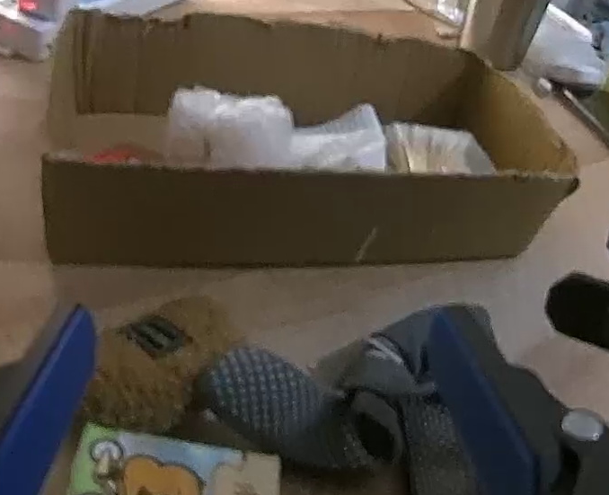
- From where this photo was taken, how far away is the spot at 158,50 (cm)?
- 28.1 cm or so.
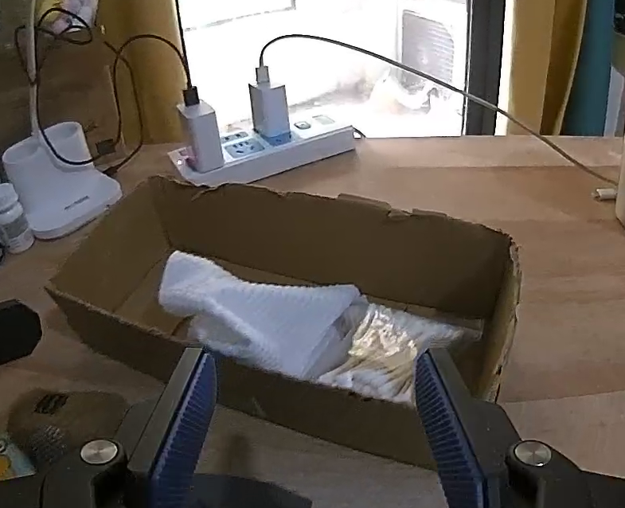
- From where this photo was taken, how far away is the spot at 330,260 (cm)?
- 32.8 cm or so.
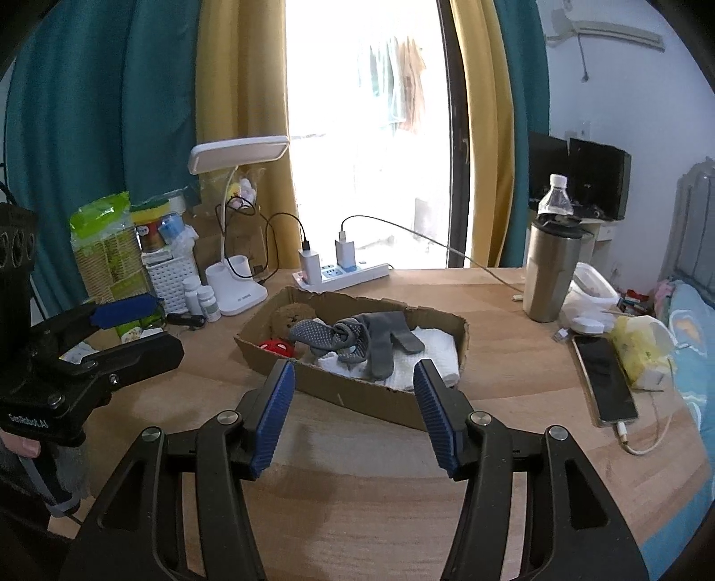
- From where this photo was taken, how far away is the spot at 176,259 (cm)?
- 43.1 cm or so.
